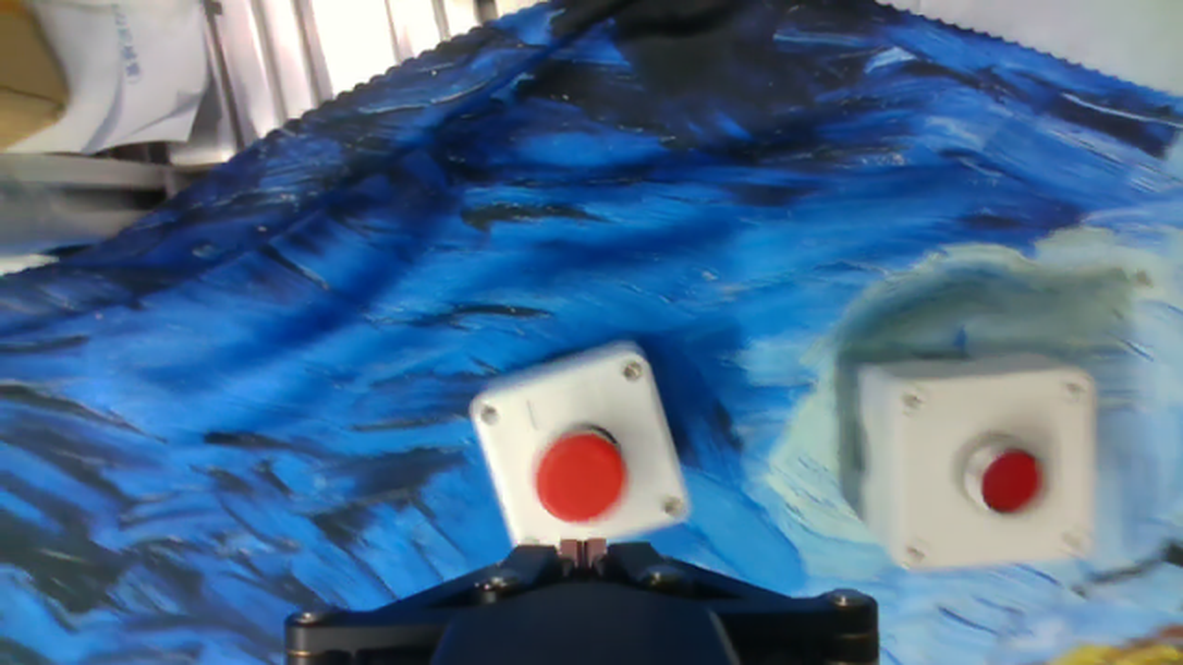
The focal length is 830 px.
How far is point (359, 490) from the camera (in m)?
0.40
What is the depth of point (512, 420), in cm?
32.7
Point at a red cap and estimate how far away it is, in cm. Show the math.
Pixel: (581, 468)
Edge pixels: (547, 510), (614, 443)
Span in pixels = √((614 − 547)² + (510 − 443)²) = 95 px
True span ≈ 3.4 cm
Distance = focal length × true span / span in pixels = 830 × 3.4 / 95 = 29.7 cm
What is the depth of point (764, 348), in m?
0.39
